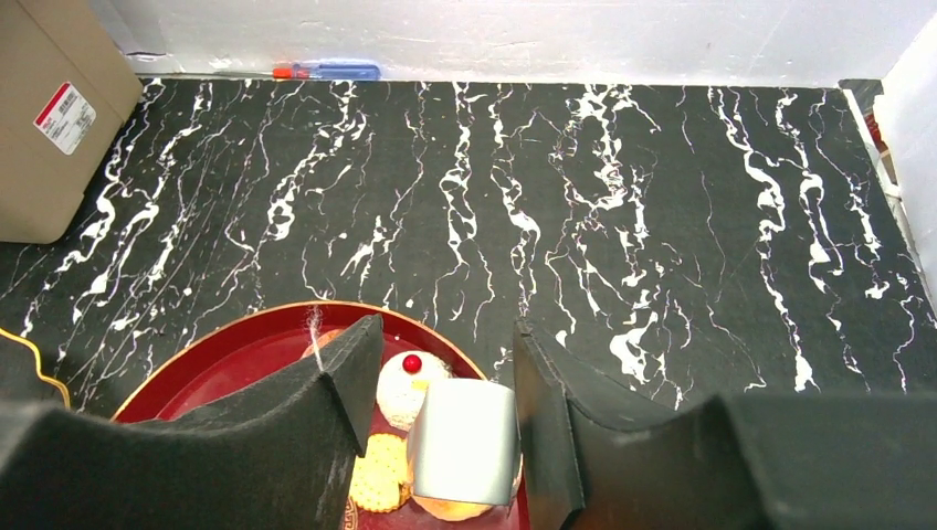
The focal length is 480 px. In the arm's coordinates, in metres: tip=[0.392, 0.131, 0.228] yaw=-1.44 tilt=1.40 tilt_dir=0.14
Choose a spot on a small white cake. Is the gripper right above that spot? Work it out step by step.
Small white cake: at (408, 374)
Spot straight below the gripper: (475, 449)
Offset right in the picture ≈ -0.042 m
Offset up in the picture ≈ 0.041 m
Picture right, in the arm's axes = (cos(yaw), sin(yaw)) = (cos(-1.44), sin(-1.44)) = (0.130, -0.991)
Picture up, in the arm's axes = (-sin(yaw), cos(yaw)) = (0.991, 0.130)
Move = offset right × picture right + offset up × picture up = -0.042 × (0.130, -0.991) + 0.041 × (0.991, 0.130) = (0.035, 0.047) m
Goal = tip + move = (0.392, 0.131) + (0.035, 0.047) = (0.427, 0.178) m
Length of the move = √(0.035² + 0.047²) = 0.059 m
Lined up (within 0.02 m)? 0.059 ≥ 0.02, so no
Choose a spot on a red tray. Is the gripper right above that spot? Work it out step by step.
Red tray: at (249, 348)
Spot straight below the gripper: (475, 449)
Offset right in the picture ≈ -0.173 m
Offset up in the picture ≈ 0.075 m
Picture right, in the arm's axes = (cos(yaw), sin(yaw)) = (cos(-1.44), sin(-1.44)) = (0.130, -0.991)
Picture up, in the arm's axes = (-sin(yaw), cos(yaw)) = (0.991, 0.130)
Move = offset right × picture right + offset up × picture up = -0.173 × (0.130, -0.991) + 0.075 × (0.991, 0.130) = (0.052, 0.181) m
Goal = tip + move = (0.392, 0.131) + (0.052, 0.181) = (0.444, 0.312) m
Length of the move = √(0.052² + 0.181²) = 0.188 m
Lined up (within 0.02 m)? 0.188 ≥ 0.02, so no
